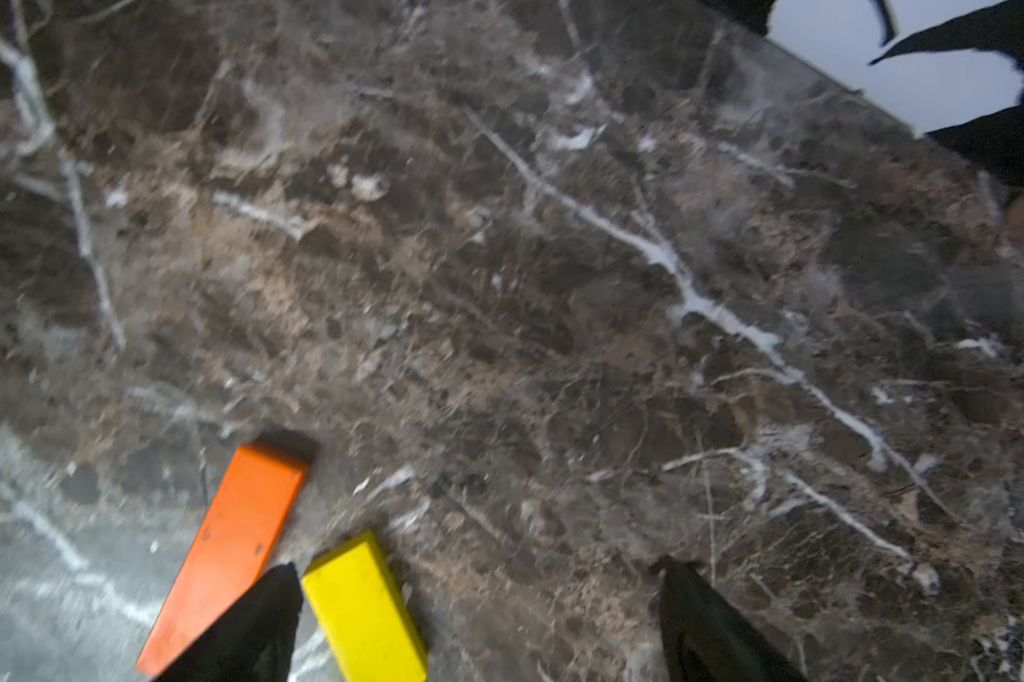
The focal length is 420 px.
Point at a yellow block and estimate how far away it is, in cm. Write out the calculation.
Position in the image: (353, 595)
Edge pixels: (328, 642), (404, 606)
Apparent span = √((404 − 328)² + (642 − 606)²) = 84 px
Physical span ≈ 3.3 cm
Depth = focal length × physical span ÷ apparent span = 420 × 3.3 ÷ 84 = 16.5 cm
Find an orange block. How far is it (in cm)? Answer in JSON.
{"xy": [261, 482], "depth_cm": 17.4}
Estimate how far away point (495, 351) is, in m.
0.204
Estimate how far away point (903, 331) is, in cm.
23.2
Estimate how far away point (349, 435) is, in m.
0.194
